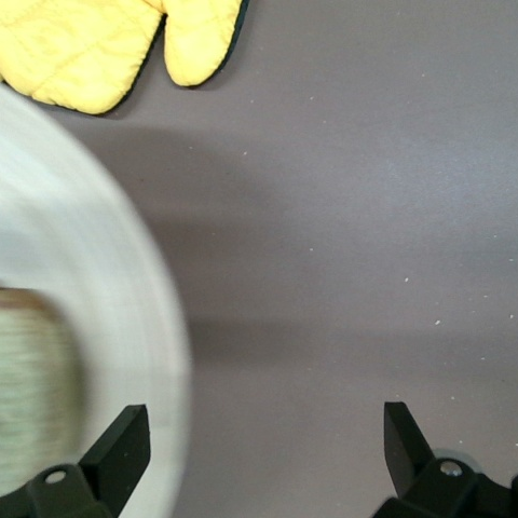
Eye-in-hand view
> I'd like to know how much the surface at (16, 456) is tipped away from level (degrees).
16
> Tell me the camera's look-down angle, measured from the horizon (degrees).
83
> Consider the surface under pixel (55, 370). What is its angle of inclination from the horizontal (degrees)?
60
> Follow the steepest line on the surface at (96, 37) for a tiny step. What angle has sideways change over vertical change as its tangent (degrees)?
82
